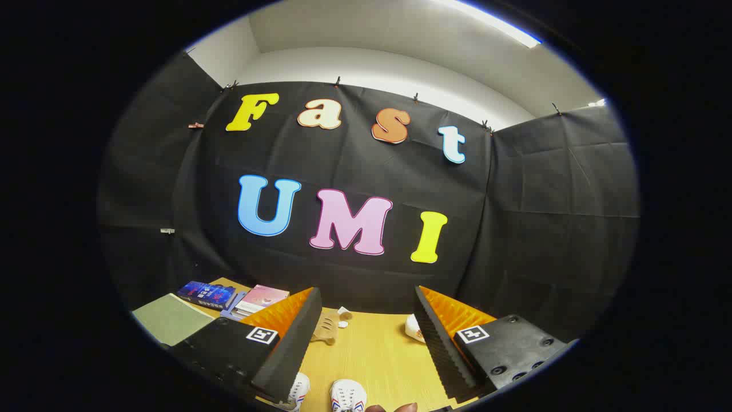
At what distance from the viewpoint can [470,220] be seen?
0.969 meters

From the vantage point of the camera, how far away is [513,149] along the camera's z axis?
845mm

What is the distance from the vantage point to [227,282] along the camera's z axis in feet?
2.349

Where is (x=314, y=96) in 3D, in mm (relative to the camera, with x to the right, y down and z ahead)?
(-343, -809, 889)

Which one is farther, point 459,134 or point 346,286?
point 459,134

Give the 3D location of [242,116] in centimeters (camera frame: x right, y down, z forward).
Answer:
(-82.5, -71.4, 82.9)

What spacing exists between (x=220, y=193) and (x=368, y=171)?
834 millimetres

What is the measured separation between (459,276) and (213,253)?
4.729 feet

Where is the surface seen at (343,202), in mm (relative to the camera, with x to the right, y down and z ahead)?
(-129, -61, 870)

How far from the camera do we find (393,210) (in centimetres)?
90.1

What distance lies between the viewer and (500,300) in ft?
2.437

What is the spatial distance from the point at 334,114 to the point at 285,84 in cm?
52.3

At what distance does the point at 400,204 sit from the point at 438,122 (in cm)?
64.0

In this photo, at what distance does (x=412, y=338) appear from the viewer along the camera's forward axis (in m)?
0.547

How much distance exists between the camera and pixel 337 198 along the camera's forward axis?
2.843ft

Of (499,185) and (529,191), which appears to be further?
(499,185)

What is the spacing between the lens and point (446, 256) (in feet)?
3.086

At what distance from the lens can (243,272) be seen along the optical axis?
796 millimetres

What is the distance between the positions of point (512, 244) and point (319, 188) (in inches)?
41.79

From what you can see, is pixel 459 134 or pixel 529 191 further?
pixel 459 134

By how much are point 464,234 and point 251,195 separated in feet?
3.807
